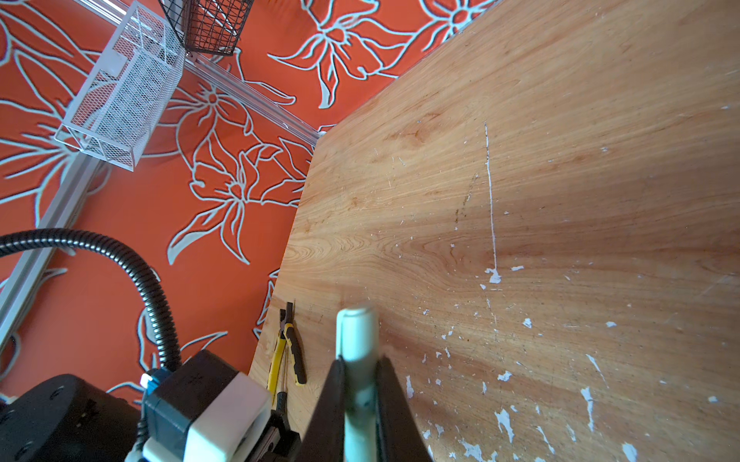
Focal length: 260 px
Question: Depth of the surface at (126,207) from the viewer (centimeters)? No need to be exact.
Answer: 55 centimeters

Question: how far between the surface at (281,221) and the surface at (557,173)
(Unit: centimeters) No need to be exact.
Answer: 66 centimeters

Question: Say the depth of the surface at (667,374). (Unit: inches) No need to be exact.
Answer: 6 inches

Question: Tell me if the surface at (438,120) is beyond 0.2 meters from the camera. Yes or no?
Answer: Yes

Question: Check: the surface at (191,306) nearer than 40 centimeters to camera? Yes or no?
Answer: No

